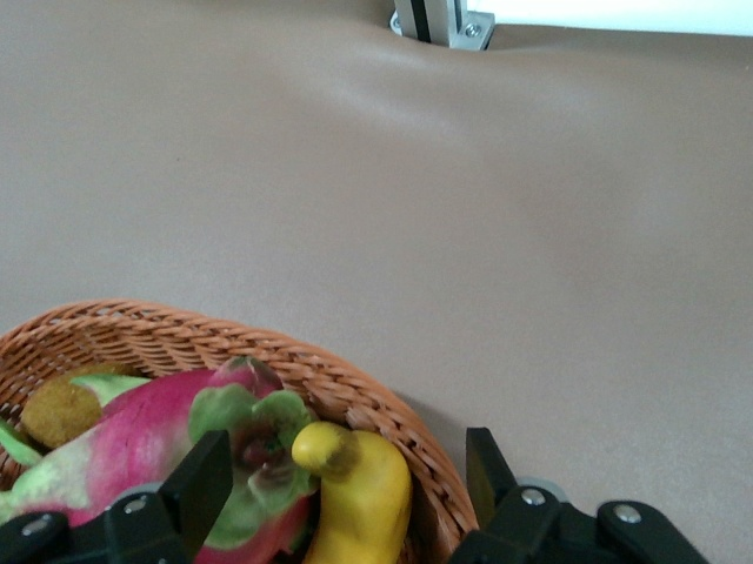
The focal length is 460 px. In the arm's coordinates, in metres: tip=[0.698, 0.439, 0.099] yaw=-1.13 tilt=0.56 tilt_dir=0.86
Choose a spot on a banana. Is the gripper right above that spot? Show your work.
Banana: at (361, 469)
Spot straight below the gripper: (354, 450)
Gap right in the picture: about 0.000 m
Gap up in the picture: about -0.007 m
Picture right, in the arm's axes = (cos(yaw), sin(yaw)) = (cos(-1.13), sin(-1.13)) = (0.427, -0.904)
Picture up, in the arm's axes = (-sin(yaw), cos(yaw)) = (0.904, 0.427)
Move = gap right * picture right + gap up * picture up = 0.000 * (0.427, -0.904) + (-0.007) * (0.904, 0.427) = (-0.006, -0.003) m
Goal = tip + move = (0.698, 0.439) + (-0.006, -0.003) = (0.692, 0.436) m
Length of the move = sqrt((-0.006)^2 + (-0.003)^2) = 0.007 m
Lined up (within 0.02 m)? 0.007 < 0.02, so yes
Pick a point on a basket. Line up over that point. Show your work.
Basket: at (160, 340)
Spot straight below the gripper: (354, 450)
Gap right in the picture: about -0.126 m
Gap up in the picture: about 0.062 m
Picture right, in the arm's axes = (cos(yaw), sin(yaw)) = (cos(-1.13), sin(-1.13)) = (0.427, -0.904)
Picture up, in the arm's axes = (-sin(yaw), cos(yaw)) = (0.904, 0.427)
Move = gap right * picture right + gap up * picture up = -0.126 * (0.427, -0.904) + 0.062 * (0.904, 0.427) = (0.002, 0.140) m
Goal = tip + move = (0.698, 0.439) + (0.002, 0.140) = (0.700, 0.579) m
Length of the move = sqrt(0.002^2 + 0.140^2) = 0.140 m
Lined up before moving (within 0.02 m)? 0.140 >= 0.02, so no
